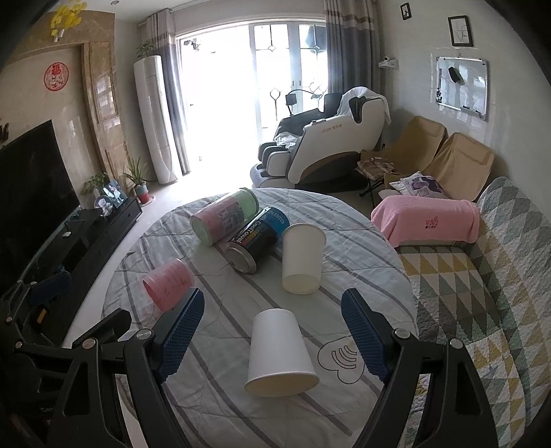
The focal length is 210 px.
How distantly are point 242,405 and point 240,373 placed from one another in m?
0.04

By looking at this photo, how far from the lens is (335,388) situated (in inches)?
7.29

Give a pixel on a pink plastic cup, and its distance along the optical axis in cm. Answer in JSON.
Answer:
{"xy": [169, 284], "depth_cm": 26.3}

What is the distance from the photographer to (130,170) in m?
1.94

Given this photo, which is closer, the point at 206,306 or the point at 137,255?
the point at 206,306

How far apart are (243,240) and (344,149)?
1.69 metres

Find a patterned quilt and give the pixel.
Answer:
[482, 293]

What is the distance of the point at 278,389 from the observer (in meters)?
0.17

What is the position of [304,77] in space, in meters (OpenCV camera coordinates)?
(0.417, -2.020, 2.135)

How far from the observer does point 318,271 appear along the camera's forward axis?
0.28 m

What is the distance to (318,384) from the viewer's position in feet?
0.63

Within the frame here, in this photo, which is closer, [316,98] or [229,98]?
[316,98]

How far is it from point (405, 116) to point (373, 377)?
2.35 m

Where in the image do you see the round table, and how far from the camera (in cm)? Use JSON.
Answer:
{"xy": [362, 248], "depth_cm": 35.9}

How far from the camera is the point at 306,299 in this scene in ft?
0.94

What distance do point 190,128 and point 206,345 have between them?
3.00m

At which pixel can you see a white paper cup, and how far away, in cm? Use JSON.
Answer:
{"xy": [281, 352], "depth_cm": 17.4}

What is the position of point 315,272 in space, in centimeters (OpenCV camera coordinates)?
(5.7, 4.7, 27.3)

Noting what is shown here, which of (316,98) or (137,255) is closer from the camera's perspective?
(137,255)

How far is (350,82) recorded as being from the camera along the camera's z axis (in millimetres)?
1882

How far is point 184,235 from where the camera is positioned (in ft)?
1.38
